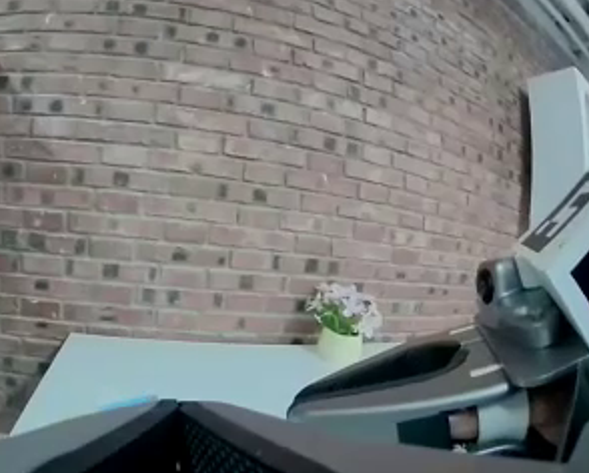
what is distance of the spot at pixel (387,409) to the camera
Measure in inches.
around 4.8 inches
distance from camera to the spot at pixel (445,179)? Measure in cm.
around 112.9 centimetres
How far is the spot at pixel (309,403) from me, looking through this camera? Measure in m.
around 0.146 metres
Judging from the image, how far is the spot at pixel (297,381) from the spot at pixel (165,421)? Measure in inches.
around 24.6 inches
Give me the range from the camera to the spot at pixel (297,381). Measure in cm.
around 65.2 centimetres
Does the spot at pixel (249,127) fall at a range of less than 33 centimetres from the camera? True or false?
false
